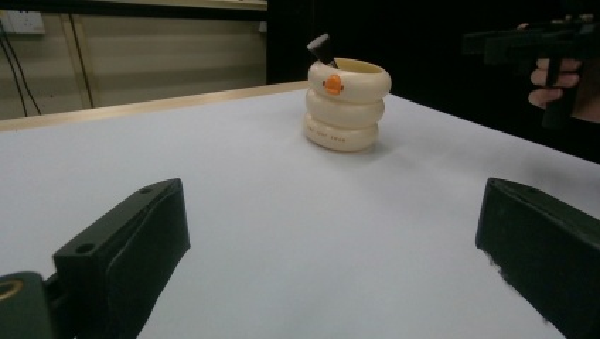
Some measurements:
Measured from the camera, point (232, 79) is 180.5 cm away.
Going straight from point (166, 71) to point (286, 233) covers 152.0 cm.
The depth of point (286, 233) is 25.1 cm.
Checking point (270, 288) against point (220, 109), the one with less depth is point (270, 288).
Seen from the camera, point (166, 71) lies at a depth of 151.3 cm.
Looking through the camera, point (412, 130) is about 48.3 cm away.
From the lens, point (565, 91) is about 33.2 cm away.
